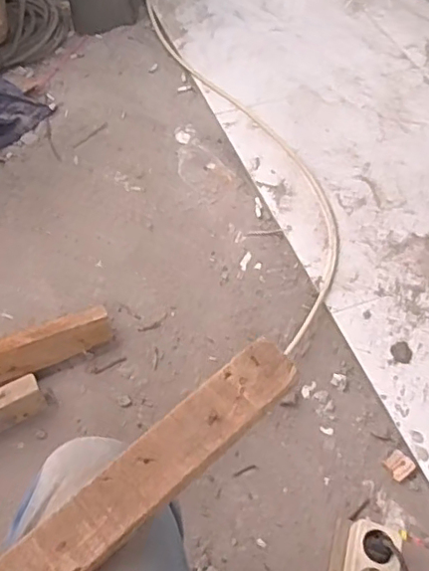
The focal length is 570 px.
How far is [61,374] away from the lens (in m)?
0.861

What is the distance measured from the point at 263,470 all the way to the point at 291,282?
12.52 inches

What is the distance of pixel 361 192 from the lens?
1106 millimetres

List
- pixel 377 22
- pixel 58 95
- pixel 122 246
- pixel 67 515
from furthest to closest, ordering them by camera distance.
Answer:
1. pixel 377 22
2. pixel 58 95
3. pixel 122 246
4. pixel 67 515

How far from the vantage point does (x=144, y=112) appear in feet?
3.898

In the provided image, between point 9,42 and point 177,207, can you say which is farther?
point 9,42

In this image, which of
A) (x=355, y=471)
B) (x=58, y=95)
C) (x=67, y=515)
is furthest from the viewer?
(x=58, y=95)

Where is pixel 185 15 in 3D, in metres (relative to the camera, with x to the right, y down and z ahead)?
(-0.072, -0.663, 1.357)

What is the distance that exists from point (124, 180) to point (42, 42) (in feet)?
1.472

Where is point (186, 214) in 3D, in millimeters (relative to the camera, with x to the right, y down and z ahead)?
(-54, -135, 1060)

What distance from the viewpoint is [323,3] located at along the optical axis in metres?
1.428

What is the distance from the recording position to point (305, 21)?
138.3 cm

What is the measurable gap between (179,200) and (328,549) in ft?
2.035

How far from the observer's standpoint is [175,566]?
1.602 ft

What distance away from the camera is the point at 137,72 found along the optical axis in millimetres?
1259

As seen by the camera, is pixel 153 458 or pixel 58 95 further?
pixel 58 95

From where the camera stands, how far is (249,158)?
44.45 inches

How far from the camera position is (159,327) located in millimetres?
921

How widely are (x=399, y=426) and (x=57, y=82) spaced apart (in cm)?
95.8

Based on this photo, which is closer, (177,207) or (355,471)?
(355,471)

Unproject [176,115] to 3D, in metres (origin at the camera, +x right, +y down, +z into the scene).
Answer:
(-0.082, -0.362, 1.190)

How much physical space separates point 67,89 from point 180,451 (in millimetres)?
965

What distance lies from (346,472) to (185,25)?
3.453 feet
